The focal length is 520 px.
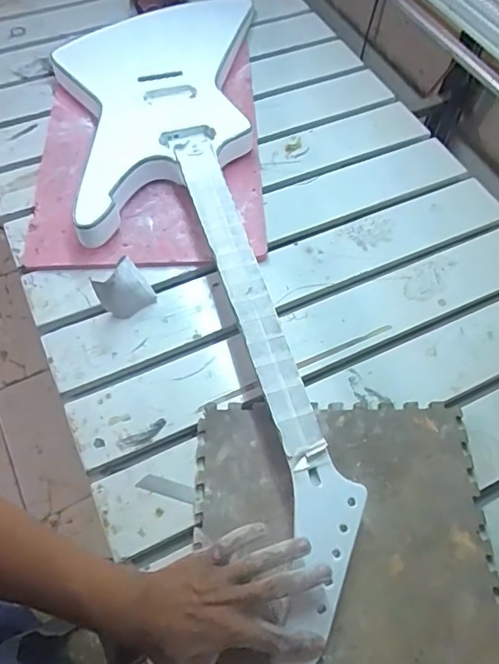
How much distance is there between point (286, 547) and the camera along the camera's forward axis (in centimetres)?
47.8

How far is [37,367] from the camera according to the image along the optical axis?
1.517 meters

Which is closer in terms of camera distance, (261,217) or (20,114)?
(261,217)

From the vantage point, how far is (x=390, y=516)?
1.825ft

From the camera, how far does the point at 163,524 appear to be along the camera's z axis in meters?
0.560

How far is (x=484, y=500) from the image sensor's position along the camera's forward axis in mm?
579

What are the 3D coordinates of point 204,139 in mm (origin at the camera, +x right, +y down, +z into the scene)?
(-65, -281, 764)

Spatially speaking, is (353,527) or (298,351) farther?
(298,351)

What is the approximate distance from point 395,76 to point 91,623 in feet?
3.784

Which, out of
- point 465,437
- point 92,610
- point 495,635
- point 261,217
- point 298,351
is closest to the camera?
point 92,610

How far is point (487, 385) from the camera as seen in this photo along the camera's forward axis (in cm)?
65.0

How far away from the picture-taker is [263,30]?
1.006m

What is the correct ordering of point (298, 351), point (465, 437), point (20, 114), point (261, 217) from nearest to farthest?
point (465, 437) < point (298, 351) < point (261, 217) < point (20, 114)

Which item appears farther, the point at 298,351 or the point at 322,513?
the point at 298,351

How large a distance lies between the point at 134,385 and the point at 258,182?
1.222 feet

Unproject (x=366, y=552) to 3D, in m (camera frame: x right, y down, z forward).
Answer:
(0.120, 0.227, 0.538)

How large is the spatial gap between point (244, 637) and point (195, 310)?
0.383 metres

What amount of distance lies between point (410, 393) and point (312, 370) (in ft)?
0.392

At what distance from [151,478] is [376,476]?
0.814 feet

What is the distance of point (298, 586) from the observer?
1.529ft

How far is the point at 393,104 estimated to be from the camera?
2.960 ft

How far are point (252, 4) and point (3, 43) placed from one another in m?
0.479

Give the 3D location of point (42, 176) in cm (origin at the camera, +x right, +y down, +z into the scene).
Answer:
(-31.5, -23.6, 79.8)
